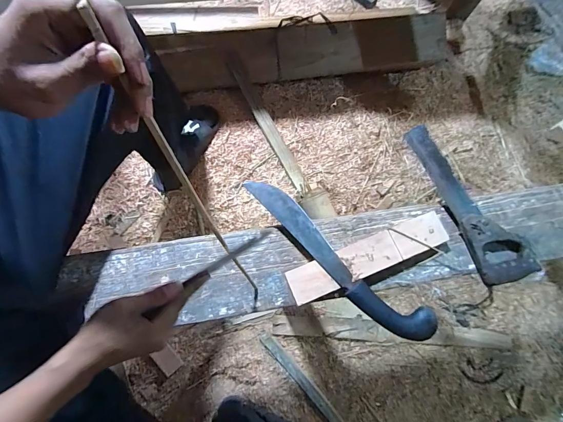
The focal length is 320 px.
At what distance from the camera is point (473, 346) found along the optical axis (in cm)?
101.5

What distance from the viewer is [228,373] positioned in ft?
3.163

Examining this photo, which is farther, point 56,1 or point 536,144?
point 536,144

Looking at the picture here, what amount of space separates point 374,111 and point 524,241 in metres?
0.611

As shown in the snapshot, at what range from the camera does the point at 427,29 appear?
3.414ft

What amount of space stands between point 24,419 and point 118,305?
12.5 cm

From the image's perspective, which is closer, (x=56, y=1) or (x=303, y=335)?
(x=56, y=1)

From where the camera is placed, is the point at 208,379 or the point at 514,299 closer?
the point at 208,379

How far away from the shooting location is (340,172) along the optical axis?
969 millimetres

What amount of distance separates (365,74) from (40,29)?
3.374 ft

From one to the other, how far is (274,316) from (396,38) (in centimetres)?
96.3

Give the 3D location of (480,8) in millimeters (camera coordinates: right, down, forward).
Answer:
(860, -878, 1396)

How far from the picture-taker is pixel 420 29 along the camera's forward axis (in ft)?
3.361

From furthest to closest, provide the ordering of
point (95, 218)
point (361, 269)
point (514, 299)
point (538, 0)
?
point (514, 299) > point (95, 218) > point (538, 0) > point (361, 269)

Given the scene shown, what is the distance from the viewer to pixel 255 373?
3.175 ft

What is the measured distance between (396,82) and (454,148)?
30.7 centimetres

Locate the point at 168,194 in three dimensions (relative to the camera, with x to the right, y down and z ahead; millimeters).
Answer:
(-325, -47, 933)

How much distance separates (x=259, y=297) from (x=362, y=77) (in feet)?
2.868

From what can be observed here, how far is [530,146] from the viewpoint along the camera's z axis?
1223 mm

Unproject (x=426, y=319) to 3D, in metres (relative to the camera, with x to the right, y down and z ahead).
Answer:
(0.216, 0.162, 0.482)

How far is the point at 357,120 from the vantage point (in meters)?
0.994

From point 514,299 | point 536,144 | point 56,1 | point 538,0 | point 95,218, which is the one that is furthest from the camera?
point 536,144

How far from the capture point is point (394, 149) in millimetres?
1023
